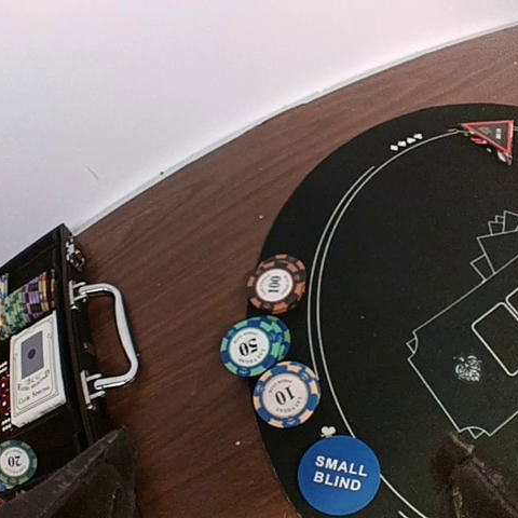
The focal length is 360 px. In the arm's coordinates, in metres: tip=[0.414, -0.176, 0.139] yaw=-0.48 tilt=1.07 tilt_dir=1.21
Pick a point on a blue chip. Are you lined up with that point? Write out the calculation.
Blue chip: at (339, 474)
Where the gripper would land if lowered vertically: (327, 479)
Gap right in the image: about 0.008 m
Gap up in the image: about 0.003 m
Image right, in the arm's axes = (cos(yaw), sin(yaw)) = (cos(-0.48), sin(-0.48)) = (0.887, -0.462)
Image up, in the arm's axes = (-sin(yaw), cos(yaw)) = (0.462, 0.887)
Move = gap right * image right + gap up * image up = 0.008 * (0.887, -0.462) + 0.003 * (0.462, 0.887) = (0.008, -0.001) m
New position = tip + move = (0.414, -0.176) + (0.008, -0.001) = (0.422, -0.177) m
Distance to move = sqrt(0.008^2 + (-0.001)^2) = 0.008 m
Lined up (within 0.02 m)? 0.008 < 0.02, so yes
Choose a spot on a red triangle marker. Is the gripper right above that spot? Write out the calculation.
Red triangle marker: at (494, 134)
Where the gripper would land if lowered vertically: (327, 479)
Gap right in the image: about 0.192 m
Gap up in the image: about 0.278 m
Image right, in the arm's axes = (cos(yaw), sin(yaw)) = (cos(-0.48), sin(-0.48)) = (0.887, -0.462)
Image up, in the arm's axes = (-sin(yaw), cos(yaw)) = (0.462, 0.887)
Move = gap right * image right + gap up * image up = 0.192 * (0.887, -0.462) + 0.278 * (0.462, 0.887) = (0.299, 0.158) m
New position = tip + move = (0.414, -0.176) + (0.299, 0.158) = (0.713, -0.018) m
Distance to move = sqrt(0.299^2 + 0.158^2) = 0.338 m
Lined up (within 0.02 m)? 0.338 >= 0.02, so no
